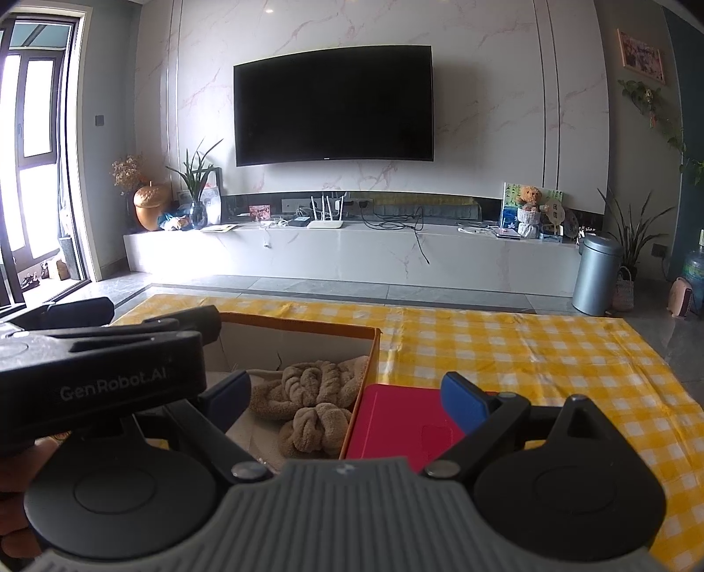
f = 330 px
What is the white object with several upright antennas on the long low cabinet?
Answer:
It is a Wi-Fi router.
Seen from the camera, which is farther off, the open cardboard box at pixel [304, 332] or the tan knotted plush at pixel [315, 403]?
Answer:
the open cardboard box
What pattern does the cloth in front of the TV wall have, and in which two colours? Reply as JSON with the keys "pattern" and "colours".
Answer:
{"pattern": "checked", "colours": ["yellow", "white"]}
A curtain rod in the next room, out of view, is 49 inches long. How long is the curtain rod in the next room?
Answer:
49 inches
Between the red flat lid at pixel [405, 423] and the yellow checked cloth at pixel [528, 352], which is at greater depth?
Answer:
the yellow checked cloth
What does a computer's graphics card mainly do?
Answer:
It processes and produces the images shown on the screen.
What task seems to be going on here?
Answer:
packing or unpacking a box
